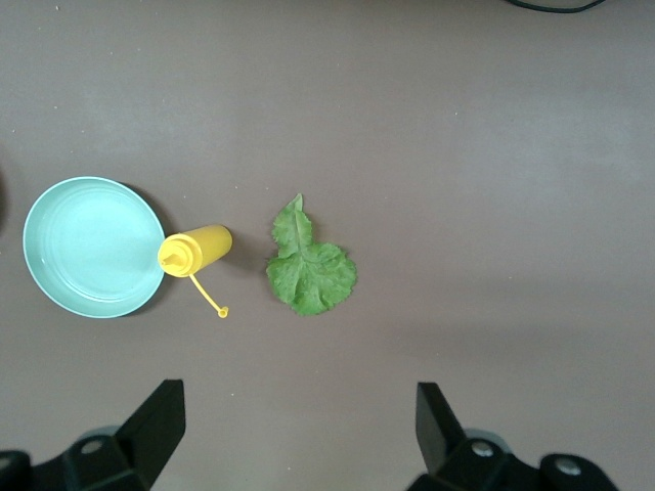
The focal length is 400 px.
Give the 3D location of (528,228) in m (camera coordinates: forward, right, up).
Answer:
(0.555, 0.280, 0.026)

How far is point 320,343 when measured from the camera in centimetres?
58.6

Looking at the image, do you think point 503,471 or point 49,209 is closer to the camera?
point 503,471

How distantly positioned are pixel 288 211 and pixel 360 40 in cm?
24.5

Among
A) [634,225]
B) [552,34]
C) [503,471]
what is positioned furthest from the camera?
[634,225]

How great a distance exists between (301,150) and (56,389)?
521mm

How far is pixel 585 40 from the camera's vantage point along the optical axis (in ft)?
1.692

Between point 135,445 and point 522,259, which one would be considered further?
point 522,259

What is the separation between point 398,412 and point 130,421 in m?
0.548

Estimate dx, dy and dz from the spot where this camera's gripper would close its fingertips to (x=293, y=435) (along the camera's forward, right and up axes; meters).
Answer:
(0.448, -0.046, -0.232)

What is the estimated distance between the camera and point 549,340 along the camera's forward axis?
58.1cm

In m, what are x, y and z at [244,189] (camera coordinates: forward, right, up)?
(0.552, -0.120, 0.080)

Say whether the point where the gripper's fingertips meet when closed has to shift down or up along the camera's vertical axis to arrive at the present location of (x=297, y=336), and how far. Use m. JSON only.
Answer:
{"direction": "down", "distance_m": 0.071}

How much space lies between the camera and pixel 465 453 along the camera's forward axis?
10.2 centimetres

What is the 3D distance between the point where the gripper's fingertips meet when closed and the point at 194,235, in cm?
32.1

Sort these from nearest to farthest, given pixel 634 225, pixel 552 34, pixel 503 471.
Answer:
pixel 503 471
pixel 552 34
pixel 634 225

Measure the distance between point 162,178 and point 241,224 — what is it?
12.6cm

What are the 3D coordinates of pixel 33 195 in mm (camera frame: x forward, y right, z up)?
(556, -421, 73)

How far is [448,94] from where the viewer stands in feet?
1.732

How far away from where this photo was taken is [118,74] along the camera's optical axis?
0.529m

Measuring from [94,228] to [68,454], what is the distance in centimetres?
53.0

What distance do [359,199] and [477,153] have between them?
172mm

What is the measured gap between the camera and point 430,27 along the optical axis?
0.515 metres

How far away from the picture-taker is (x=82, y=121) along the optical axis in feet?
1.768

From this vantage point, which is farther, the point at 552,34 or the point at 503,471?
the point at 552,34

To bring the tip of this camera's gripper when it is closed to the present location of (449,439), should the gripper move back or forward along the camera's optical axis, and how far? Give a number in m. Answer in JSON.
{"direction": "back", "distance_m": 0.051}

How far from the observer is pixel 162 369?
596 mm
